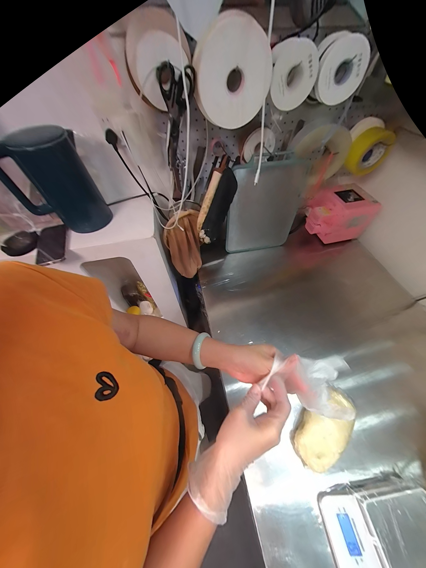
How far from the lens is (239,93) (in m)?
0.40

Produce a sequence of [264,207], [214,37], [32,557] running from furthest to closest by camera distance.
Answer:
[264,207] > [214,37] > [32,557]

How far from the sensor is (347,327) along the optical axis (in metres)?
0.88

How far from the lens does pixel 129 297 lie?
109.9 cm

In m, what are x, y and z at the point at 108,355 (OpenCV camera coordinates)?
(-0.117, 0.081, 0.207)

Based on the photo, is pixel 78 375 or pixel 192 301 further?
pixel 192 301

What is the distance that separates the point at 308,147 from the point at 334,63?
0.18 meters

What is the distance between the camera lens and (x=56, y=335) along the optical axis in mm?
173

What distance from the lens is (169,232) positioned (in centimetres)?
68.2

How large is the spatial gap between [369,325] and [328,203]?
0.58 m

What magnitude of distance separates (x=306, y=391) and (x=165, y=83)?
654 mm

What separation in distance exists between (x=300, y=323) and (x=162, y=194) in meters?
1.00

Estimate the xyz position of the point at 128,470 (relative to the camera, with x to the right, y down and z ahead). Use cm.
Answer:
(-8.5, 18.8, 18.6)

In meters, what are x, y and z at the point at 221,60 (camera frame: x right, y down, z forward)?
(0.017, -0.425, 0.350)

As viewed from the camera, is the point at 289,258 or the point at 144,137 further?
the point at 289,258

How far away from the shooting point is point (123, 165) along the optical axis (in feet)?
2.13

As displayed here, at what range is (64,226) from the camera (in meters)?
0.62

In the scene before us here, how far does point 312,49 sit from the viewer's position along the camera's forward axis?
37.9 centimetres

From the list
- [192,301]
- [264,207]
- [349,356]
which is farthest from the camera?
[192,301]

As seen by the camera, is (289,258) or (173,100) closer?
(173,100)

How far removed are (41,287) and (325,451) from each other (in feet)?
2.11

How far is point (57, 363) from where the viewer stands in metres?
0.17

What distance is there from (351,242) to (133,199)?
3.314 ft
